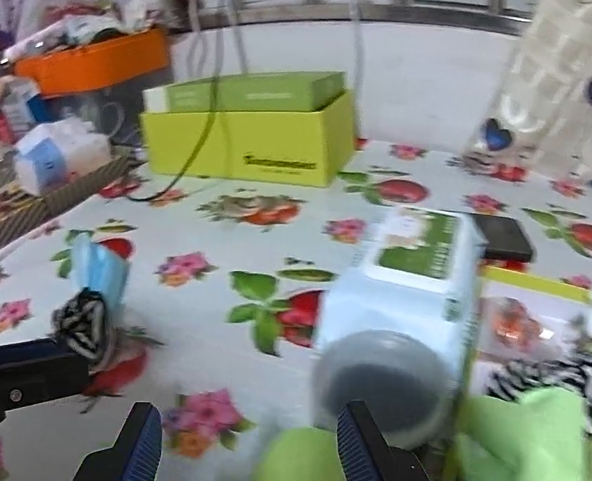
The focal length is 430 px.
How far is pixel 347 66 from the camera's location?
2.065 ft

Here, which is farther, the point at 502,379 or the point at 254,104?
the point at 254,104

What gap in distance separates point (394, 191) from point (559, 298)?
0.26 m

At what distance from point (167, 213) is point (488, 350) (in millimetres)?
387

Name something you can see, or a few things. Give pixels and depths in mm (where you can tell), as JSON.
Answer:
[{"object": "dark phone", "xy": [501, 237], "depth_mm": 408}, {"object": "orange bin", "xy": [96, 61], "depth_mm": 605}, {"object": "clear round container", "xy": [377, 388]}]

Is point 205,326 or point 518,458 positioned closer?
point 518,458

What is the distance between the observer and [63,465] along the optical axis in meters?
0.22

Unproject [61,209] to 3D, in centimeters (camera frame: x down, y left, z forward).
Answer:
(-5.1, 32.4, 54.5)

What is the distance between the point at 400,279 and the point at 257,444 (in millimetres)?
133

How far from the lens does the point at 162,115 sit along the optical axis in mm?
558

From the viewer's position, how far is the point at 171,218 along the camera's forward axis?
1.595 feet

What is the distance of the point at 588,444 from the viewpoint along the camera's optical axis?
188 millimetres

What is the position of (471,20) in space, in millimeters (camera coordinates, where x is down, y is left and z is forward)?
(-310, -247, 514)

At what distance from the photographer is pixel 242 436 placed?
0.787 feet

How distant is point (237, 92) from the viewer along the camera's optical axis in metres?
0.51

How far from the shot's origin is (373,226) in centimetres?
32.1

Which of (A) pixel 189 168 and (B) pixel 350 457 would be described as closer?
(B) pixel 350 457

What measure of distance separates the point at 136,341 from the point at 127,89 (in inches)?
22.08
